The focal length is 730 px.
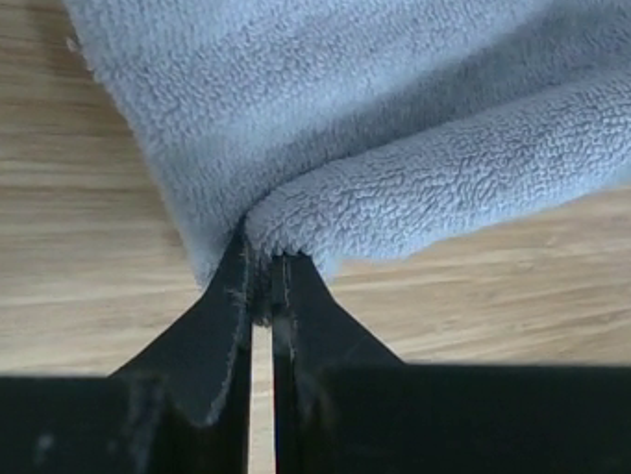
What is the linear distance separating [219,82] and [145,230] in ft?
0.13

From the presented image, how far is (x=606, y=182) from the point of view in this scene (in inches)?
6.10

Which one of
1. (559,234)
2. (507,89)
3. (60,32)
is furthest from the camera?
(559,234)

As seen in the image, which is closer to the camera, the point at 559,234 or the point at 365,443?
the point at 365,443

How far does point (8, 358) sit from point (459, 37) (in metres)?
0.12

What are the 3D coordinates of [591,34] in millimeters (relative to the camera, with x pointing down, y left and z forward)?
(-47, -64, 168)

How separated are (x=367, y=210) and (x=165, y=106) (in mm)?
43

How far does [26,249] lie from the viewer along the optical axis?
139mm

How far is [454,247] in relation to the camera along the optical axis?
0.22m

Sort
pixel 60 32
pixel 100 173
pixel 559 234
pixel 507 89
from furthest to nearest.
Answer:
pixel 559 234 → pixel 507 89 → pixel 100 173 → pixel 60 32

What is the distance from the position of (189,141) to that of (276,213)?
0.02 metres

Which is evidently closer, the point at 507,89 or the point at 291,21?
the point at 291,21

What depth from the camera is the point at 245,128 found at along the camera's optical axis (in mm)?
137

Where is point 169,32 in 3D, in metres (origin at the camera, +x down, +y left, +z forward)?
(-0.035, 0.025, 0.121)

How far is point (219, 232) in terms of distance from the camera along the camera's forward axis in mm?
145

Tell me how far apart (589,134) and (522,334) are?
5.93 inches

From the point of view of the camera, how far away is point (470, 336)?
10.33 inches

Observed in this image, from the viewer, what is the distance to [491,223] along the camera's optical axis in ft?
0.50

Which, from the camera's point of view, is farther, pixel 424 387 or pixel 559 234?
pixel 559 234

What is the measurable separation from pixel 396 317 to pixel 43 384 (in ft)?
0.65

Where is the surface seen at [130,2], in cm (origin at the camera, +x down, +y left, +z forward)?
(-3.8, 3.0, 11.4)

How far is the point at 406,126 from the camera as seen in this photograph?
0.16 m

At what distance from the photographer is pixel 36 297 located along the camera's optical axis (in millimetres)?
147
